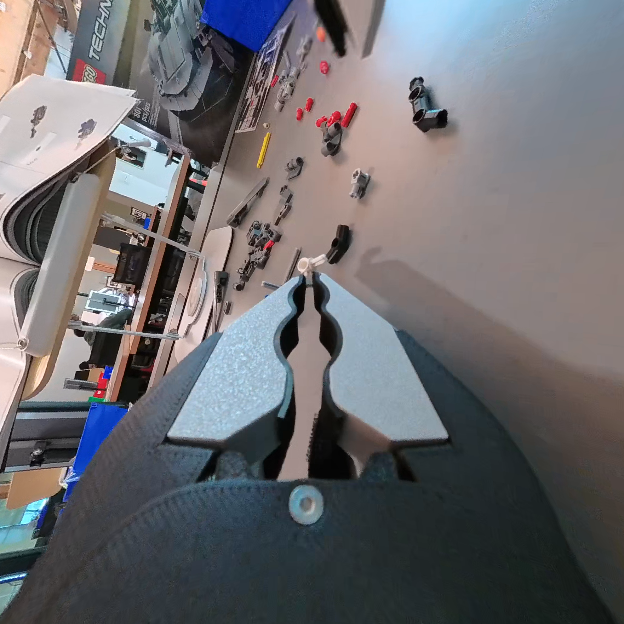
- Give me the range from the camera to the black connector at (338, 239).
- Estimated at 16.9 cm.
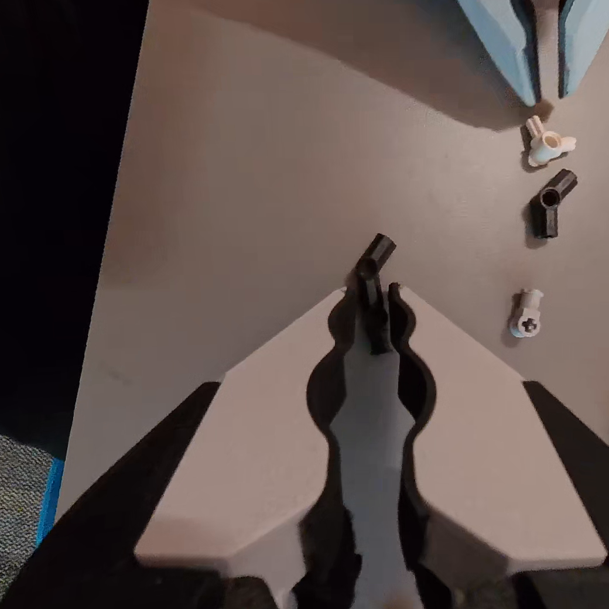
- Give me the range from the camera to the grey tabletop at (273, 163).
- Estimated at 16.2 cm.
